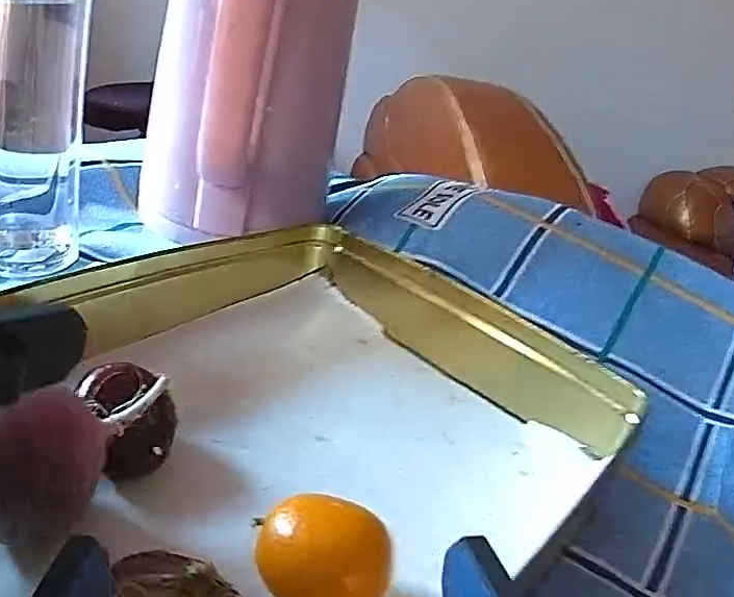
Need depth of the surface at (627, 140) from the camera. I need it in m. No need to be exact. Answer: 2.50
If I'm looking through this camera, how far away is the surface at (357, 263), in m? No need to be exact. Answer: 0.34
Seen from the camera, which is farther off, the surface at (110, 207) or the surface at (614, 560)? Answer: surface at (110, 207)
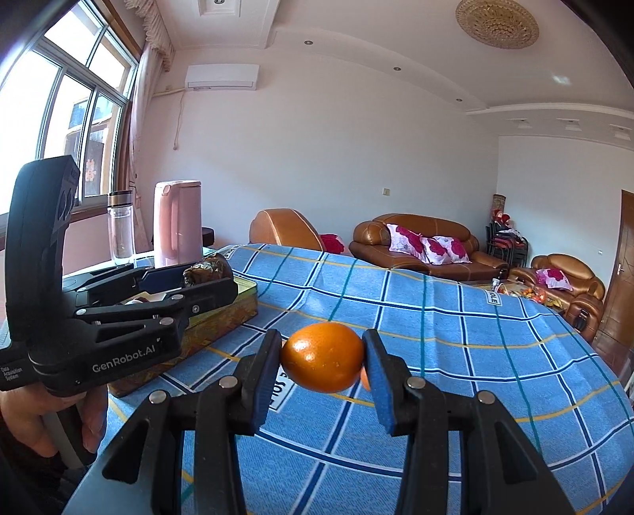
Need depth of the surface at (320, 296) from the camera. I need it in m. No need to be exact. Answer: 0.46
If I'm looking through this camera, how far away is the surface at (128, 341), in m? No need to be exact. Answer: 0.08
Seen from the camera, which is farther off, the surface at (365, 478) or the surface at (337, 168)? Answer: surface at (337, 168)
